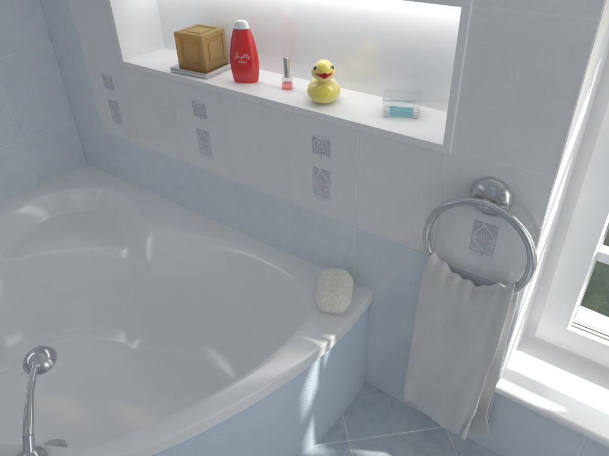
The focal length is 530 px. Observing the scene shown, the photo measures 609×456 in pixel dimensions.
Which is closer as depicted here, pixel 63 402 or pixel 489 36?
pixel 489 36

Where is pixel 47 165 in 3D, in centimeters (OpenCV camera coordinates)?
(-113, -27, 231)

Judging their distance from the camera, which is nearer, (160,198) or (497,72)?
(497,72)

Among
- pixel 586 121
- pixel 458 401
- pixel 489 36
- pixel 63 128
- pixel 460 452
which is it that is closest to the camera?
pixel 489 36

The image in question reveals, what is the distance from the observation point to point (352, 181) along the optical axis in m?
1.52

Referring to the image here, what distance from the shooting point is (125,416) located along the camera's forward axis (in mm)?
1822

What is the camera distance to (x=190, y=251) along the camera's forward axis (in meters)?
1.98

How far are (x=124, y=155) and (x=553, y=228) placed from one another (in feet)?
5.51

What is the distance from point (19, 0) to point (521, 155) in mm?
1907

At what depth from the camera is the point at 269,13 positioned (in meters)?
1.66

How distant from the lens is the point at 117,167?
7.58ft

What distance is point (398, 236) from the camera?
1.51 metres

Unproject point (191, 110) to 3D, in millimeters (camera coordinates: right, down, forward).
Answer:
(-387, -405, 1811)

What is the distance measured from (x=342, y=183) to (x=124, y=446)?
897mm

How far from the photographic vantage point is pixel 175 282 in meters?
2.00

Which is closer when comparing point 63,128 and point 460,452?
point 460,452

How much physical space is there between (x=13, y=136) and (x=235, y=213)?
1008 millimetres

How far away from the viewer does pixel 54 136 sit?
2294 millimetres

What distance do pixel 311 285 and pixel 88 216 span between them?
1.12 meters

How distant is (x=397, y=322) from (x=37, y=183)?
1663mm

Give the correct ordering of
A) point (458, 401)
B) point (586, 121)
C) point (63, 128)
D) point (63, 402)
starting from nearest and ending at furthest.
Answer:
point (586, 121), point (458, 401), point (63, 402), point (63, 128)

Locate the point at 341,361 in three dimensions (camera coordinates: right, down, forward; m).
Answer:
(0.12, 0.42, 1.67)

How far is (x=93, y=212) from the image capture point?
229 centimetres
